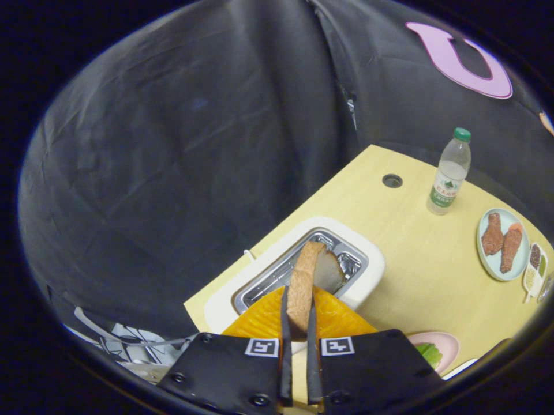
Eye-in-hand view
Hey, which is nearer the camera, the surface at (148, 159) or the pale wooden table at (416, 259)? pale wooden table at (416, 259)
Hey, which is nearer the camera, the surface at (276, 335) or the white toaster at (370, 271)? surface at (276, 335)
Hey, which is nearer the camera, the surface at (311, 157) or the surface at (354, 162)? surface at (354, 162)
